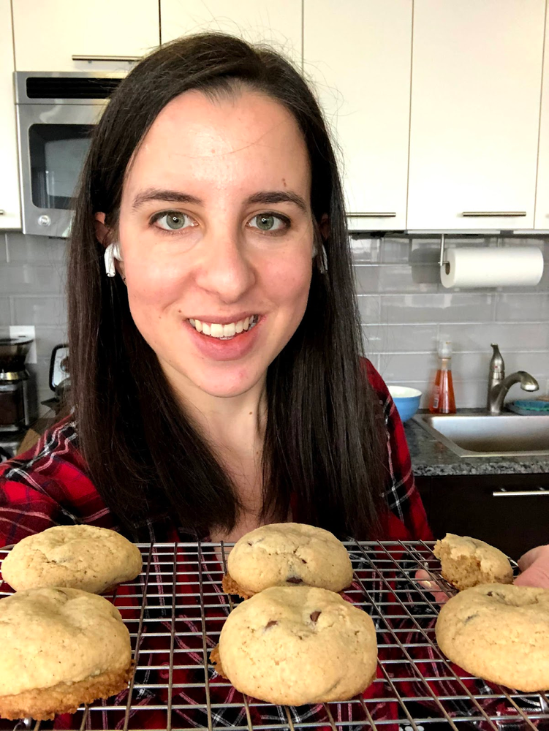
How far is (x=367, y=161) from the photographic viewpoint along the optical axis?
2145mm

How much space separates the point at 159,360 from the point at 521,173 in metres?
1.71

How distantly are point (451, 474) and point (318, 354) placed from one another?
0.97 metres

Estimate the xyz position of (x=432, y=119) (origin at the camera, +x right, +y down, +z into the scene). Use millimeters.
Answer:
(577, -900, 2139)

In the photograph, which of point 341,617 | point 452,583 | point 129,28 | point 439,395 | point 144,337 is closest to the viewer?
point 341,617

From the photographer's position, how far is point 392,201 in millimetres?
2172

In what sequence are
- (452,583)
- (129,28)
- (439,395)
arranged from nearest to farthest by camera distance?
(452,583)
(129,28)
(439,395)

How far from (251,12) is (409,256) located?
1160 mm

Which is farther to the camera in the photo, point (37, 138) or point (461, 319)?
point (461, 319)

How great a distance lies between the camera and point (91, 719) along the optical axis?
66 cm

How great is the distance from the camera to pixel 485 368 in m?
2.69

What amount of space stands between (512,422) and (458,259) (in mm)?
771

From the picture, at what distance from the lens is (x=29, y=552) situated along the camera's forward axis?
70 cm

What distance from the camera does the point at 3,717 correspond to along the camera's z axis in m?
0.50

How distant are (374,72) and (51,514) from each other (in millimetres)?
1901

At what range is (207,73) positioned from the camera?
0.94m

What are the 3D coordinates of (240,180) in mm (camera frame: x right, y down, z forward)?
(-50, -278, 876)

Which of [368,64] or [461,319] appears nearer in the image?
[368,64]

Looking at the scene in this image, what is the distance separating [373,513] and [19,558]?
25.1 inches

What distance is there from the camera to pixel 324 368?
3.94 ft

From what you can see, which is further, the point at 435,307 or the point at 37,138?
the point at 435,307

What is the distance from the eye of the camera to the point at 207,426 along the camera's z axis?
116cm

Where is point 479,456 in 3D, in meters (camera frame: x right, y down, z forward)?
(0.71, 0.31, 2.02)
